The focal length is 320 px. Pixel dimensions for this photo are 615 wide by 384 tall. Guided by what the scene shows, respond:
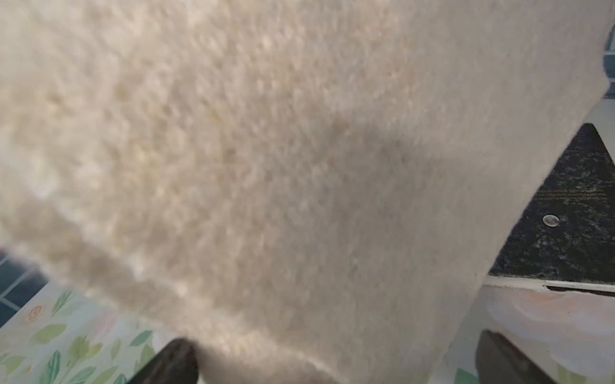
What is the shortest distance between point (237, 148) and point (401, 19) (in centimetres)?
4.8

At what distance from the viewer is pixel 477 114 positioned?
112 millimetres

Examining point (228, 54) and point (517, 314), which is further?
point (517, 314)

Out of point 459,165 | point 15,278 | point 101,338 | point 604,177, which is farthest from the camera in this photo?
point 15,278

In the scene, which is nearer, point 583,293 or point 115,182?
point 115,182

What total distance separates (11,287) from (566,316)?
77.7cm

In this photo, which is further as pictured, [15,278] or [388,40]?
[15,278]

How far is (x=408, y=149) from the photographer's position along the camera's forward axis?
90mm

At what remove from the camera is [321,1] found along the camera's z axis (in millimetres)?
61

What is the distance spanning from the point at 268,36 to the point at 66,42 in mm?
31

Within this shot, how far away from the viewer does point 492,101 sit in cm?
11.6

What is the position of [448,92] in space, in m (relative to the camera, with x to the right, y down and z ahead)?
(0.044, -0.029, 0.094)

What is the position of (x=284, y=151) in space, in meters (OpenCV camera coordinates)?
(-0.005, -0.008, 0.067)

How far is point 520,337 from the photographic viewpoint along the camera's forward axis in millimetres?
279

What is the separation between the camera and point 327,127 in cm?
7.1

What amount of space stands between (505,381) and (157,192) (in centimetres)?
8.5

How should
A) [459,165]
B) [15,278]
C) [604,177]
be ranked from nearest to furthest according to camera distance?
[459,165]
[604,177]
[15,278]

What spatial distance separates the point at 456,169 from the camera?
0.370 feet

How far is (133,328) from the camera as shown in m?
0.43

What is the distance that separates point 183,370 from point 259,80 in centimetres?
7.8

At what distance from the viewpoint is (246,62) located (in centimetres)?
5.8

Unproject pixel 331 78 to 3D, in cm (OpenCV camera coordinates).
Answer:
(0.5, -2.3, 6.7)
